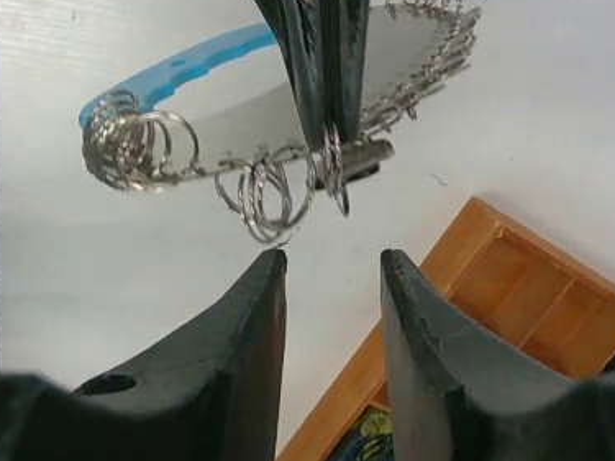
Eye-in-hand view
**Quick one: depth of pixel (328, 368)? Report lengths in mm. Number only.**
541

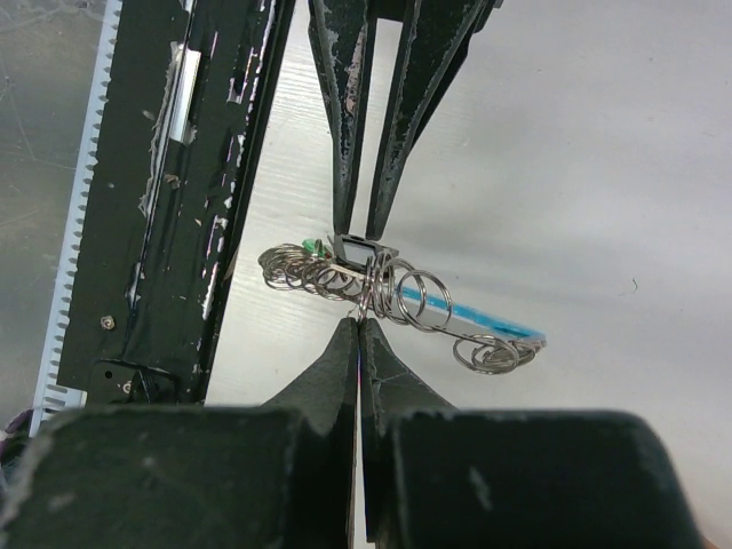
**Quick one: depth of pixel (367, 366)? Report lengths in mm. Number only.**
100

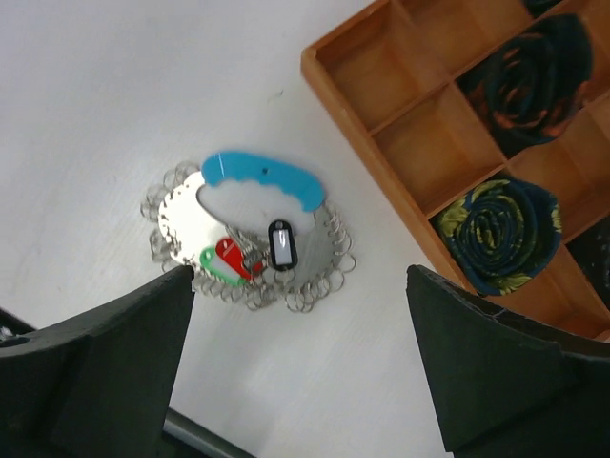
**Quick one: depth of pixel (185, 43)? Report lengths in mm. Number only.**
348

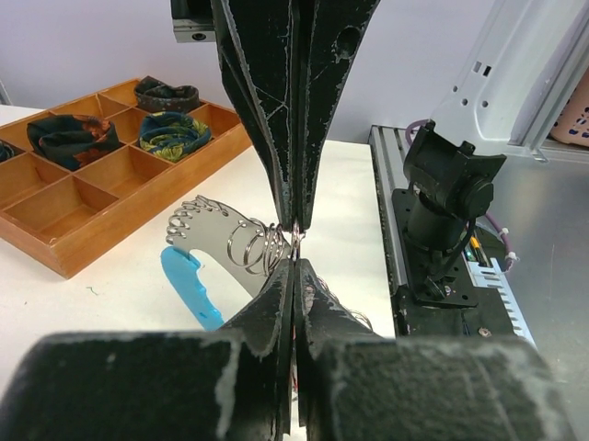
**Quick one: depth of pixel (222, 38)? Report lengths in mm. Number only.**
127

